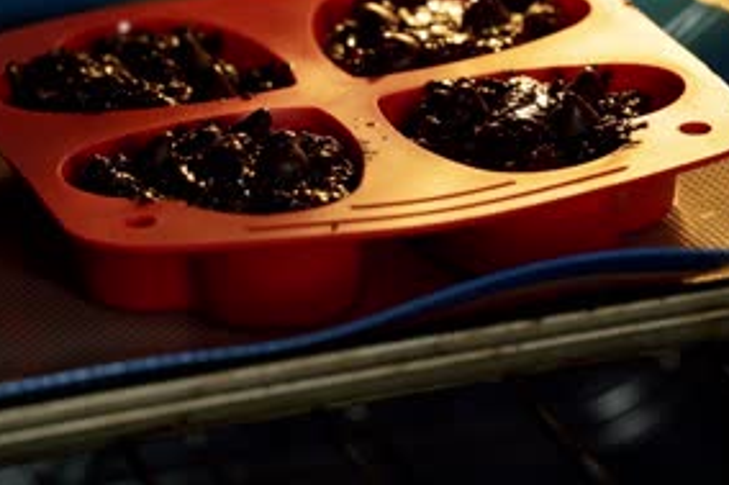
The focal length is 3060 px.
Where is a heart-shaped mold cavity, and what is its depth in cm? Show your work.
Pixel: (229, 162)
Endpoints: (65, 170), (360, 157)
Span in pixels = sqrt((360 - 65)^2 + (170 - 157)^2) = 295 px
Physical span ≈ 7.4 cm
Depth = focal length * physical span / span in pixels = 3060 * 7.4 / 295 = 76.8 cm
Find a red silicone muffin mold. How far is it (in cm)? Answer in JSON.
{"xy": [368, 121], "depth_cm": 79.5}
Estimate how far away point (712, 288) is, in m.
0.754
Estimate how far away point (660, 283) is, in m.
0.756
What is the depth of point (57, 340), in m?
0.755
